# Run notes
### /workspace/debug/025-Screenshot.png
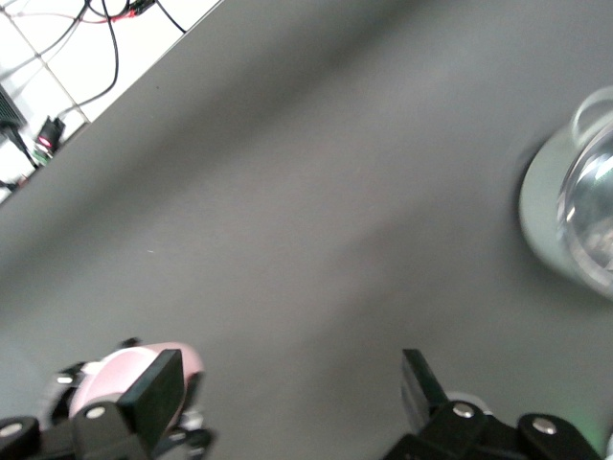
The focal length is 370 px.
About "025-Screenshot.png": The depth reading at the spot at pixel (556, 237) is 46.0 centimetres.
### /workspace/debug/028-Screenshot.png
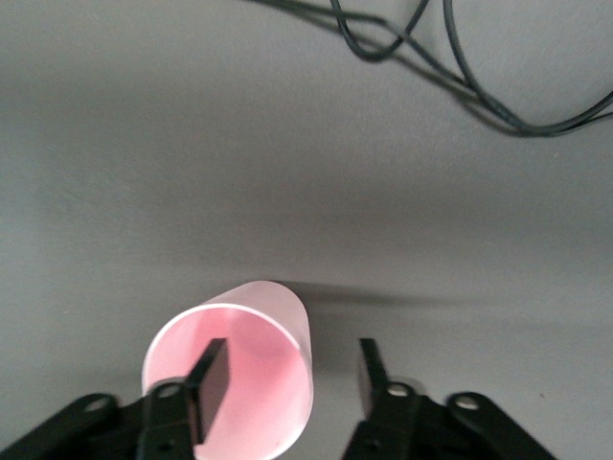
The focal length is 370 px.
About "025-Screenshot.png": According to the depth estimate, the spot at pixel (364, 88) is 57.0 centimetres from the camera.
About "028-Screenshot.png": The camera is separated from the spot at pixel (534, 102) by 21.8 centimetres.
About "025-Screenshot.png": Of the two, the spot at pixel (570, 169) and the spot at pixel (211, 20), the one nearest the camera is the spot at pixel (570, 169).
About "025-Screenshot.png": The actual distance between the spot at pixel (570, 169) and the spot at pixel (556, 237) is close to 8.5 centimetres.
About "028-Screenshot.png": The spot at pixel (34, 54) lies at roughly 23.8 centimetres from the camera.
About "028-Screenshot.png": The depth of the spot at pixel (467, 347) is 23.5 centimetres.
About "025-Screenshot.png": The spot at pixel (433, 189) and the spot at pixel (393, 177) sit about 6.5 centimetres from each other.
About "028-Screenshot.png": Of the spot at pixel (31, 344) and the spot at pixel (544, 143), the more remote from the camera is the spot at pixel (31, 344).
